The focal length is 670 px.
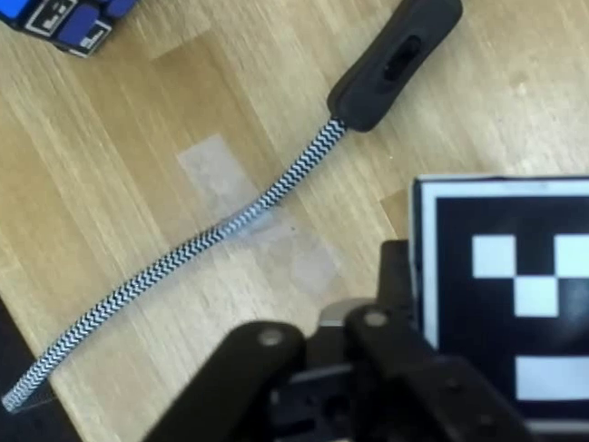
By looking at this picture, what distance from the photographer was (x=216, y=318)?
0.860ft

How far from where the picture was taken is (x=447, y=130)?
24.0cm

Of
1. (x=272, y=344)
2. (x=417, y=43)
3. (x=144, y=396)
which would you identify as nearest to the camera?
(x=272, y=344)

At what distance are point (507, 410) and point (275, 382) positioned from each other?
37mm

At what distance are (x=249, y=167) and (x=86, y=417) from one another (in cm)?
11.5

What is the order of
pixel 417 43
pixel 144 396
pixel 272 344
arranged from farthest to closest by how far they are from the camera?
pixel 144 396
pixel 417 43
pixel 272 344

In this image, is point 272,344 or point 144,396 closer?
point 272,344

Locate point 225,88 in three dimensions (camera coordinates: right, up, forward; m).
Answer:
(-0.025, 0.049, 0.250)

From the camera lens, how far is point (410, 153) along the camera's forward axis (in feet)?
0.798

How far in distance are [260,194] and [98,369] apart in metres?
0.091

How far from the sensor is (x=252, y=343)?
0.117 m

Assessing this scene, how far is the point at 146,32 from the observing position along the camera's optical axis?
0.251 m

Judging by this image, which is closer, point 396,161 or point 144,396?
point 396,161

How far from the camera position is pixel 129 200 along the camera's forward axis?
26.1cm

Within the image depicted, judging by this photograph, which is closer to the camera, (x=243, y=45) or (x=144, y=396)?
(x=243, y=45)

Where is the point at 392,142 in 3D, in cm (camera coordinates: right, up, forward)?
(3.6, 2.9, 24.4)

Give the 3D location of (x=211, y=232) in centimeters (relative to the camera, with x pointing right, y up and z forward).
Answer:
(-2.9, -0.4, 25.0)

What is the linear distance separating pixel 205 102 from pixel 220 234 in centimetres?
4.9

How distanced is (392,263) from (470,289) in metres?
0.021

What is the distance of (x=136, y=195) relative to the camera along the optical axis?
0.260 meters

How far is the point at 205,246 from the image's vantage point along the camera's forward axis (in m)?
0.250

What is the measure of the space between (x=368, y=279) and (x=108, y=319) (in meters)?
0.099

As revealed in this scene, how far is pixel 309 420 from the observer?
118mm
